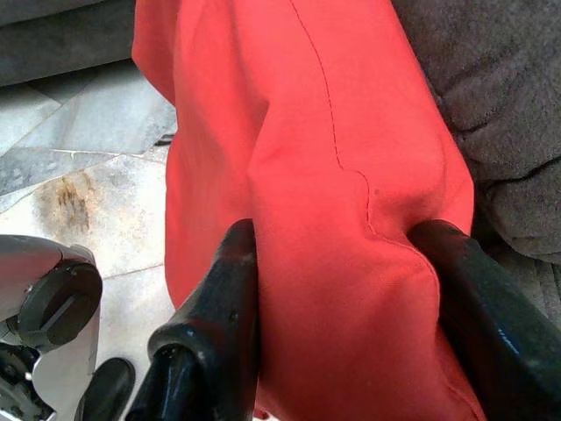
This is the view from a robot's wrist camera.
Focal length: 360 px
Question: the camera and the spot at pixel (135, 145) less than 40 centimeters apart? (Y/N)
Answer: N

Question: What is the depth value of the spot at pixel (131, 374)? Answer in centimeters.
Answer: 55.5

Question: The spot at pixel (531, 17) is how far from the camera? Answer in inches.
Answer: 4.0

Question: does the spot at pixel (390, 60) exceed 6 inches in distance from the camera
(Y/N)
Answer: N

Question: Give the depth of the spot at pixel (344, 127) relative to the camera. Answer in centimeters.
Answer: 8.3

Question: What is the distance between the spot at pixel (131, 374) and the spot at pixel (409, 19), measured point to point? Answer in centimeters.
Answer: 60.9

